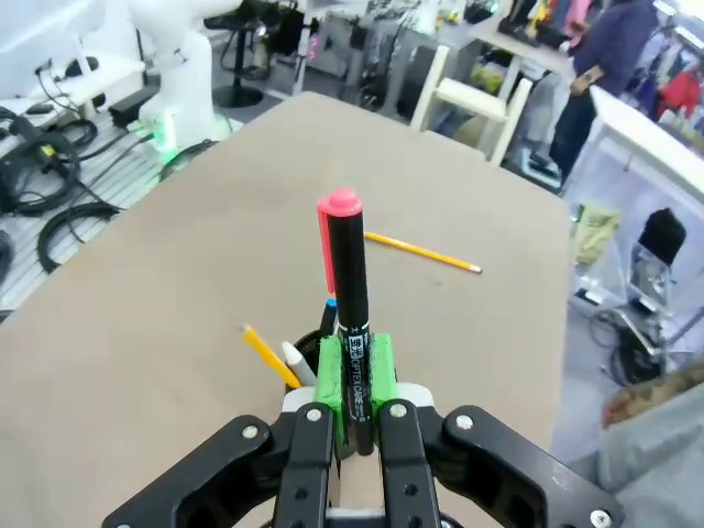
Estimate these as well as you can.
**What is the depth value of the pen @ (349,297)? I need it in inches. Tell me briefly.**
Close to 4.6 inches.

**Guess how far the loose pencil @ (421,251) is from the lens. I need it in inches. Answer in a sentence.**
It's 20.4 inches away.

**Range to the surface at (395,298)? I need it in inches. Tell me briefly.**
About 18.2 inches from the camera.

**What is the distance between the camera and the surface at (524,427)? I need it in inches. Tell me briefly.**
Maybe 14.8 inches.

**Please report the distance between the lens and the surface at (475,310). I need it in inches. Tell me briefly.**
Close to 18.7 inches.

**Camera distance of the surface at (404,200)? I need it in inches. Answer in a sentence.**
I'd say 23.3 inches.

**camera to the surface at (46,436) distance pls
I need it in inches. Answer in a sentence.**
The surface at (46,436) sits about 10.6 inches away.

